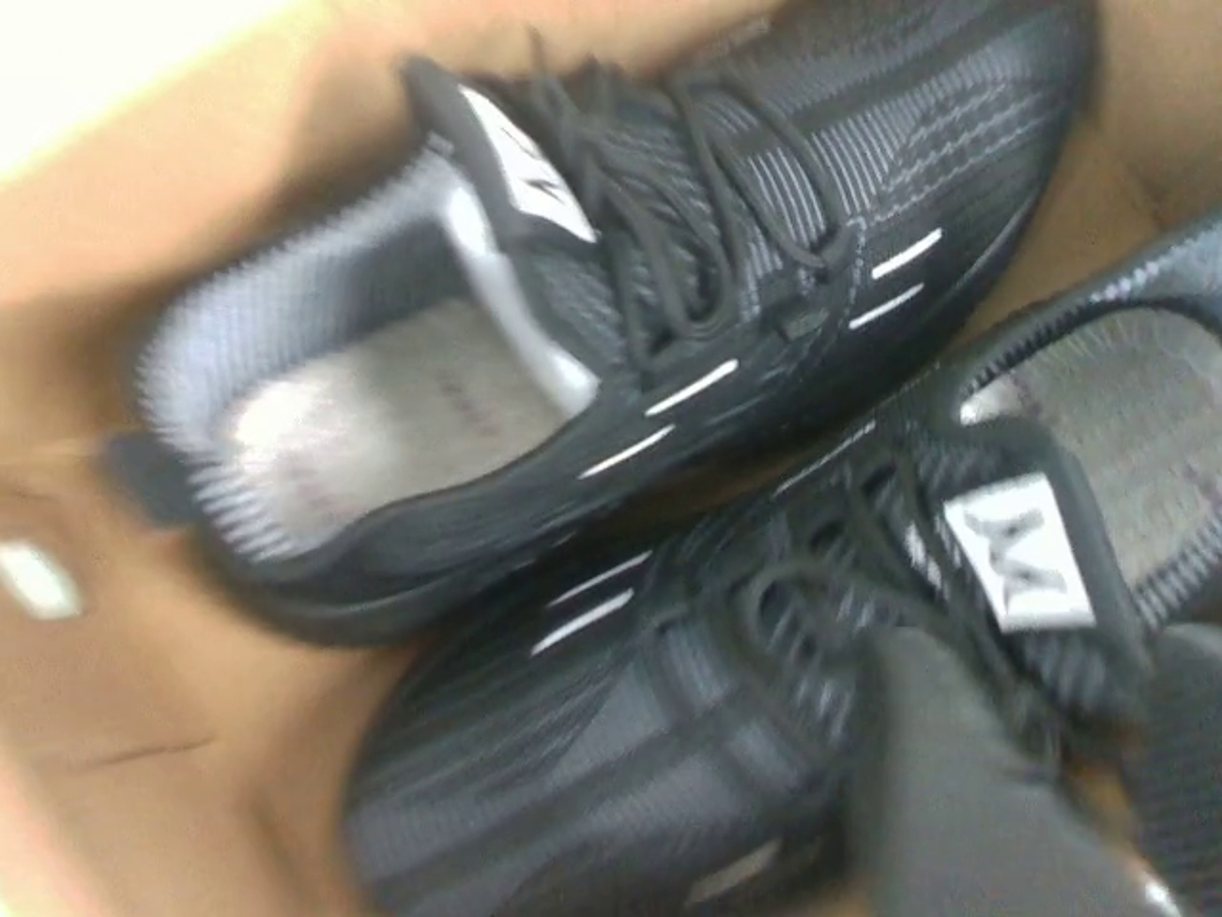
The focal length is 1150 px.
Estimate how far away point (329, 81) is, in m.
0.231
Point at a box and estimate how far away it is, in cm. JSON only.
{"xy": [125, 170], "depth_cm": 22.5}
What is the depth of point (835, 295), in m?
0.265
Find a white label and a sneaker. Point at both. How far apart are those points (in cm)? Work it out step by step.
White label: at (537, 186), depth ≈ 21.1 cm
Sneaker: at (608, 277), depth ≈ 22.9 cm
Difference across the image ≈ 1.9 cm
Depth difference = 22.9 - 21.1 = 1.8 cm
Straight-line distance = sqrt(difference across the image^2 + depth difference^2) = sqrt(1.9^2 + 1.8^2) = 2.6 cm
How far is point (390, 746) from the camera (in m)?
0.277
